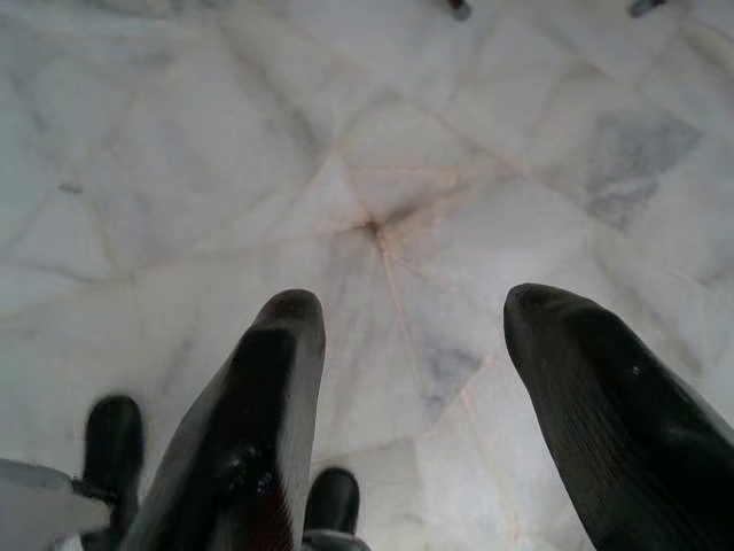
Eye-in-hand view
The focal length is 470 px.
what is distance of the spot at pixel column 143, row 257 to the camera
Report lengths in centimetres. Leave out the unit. 65.1
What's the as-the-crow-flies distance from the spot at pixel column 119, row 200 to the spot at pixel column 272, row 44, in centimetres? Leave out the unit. 36.9
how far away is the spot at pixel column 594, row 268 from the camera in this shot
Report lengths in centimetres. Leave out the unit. 68.9
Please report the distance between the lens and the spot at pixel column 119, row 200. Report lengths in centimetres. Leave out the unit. 67.2
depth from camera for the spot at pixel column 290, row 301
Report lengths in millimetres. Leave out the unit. 90
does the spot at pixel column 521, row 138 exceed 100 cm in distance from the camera no
